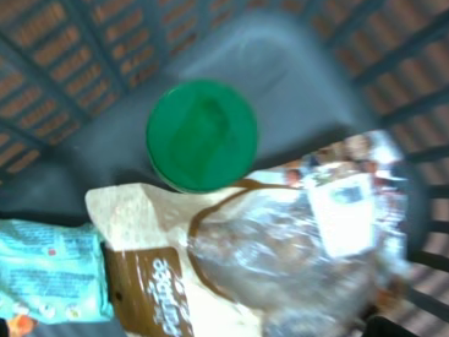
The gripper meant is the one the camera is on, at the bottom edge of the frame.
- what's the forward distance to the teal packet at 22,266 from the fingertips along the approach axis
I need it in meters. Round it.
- Estimated 0.16 m.
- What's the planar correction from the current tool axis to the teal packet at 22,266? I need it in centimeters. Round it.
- You'd move 11 cm left and 10 cm down.
